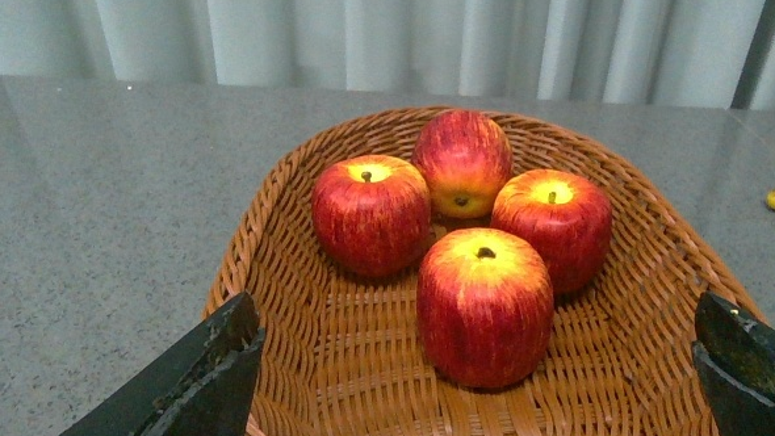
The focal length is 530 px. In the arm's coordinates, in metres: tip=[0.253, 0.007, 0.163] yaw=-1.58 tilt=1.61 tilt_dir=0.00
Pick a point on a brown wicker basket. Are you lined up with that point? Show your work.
Brown wicker basket: at (355, 418)
Where the gripper would land if it went straight down: below the image
Error right in the image ≈ -0.034 m
Error up in the image ≈ 0.083 m
Image right, in the arm's axes = (cos(yaw), sin(yaw)) = (cos(-1.58), sin(-1.58)) = (-0.009, -1.000)
Image up, in the arm's axes = (-sin(yaw), cos(yaw)) = (1.000, -0.009)
Move = error right * image right + error up * image up = -0.034 * (-0.009, -1.000) + 0.083 * (1.000, -0.009) = (0.083, 0.033) m
New position = tip + move = (0.253, 0.007) + (0.083, 0.033) = (0.336, 0.040) m
Distance to move = sqrt(0.083^2 + 0.033^2) = 0.089 m
Lined up (within 0.02 m)? 0.089 >= 0.02, so no
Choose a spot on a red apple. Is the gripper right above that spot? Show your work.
Red apple: at (556, 209)
Where the gripper would land if it went straight down: below the image
Error right in the image ≈ 0.066 m
Error up in the image ≈ 0.166 m
Image right, in the arm's axes = (cos(yaw), sin(yaw)) = (cos(-1.58), sin(-1.58)) = (-0.009, -1.000)
Image up, in the arm's axes = (-sin(yaw), cos(yaw)) = (1.000, -0.009)
Move = error right * image right + error up * image up = 0.066 * (-0.009, -1.000) + 0.166 * (1.000, -0.009) = (0.165, -0.067) m
New position = tip + move = (0.253, 0.007) + (0.165, -0.067) = (0.418, -0.060) m
Distance to move = sqrt(0.165^2 + (-0.067)^2) = 0.178 m
Lined up (within 0.02 m)? 0.178 >= 0.02, so no
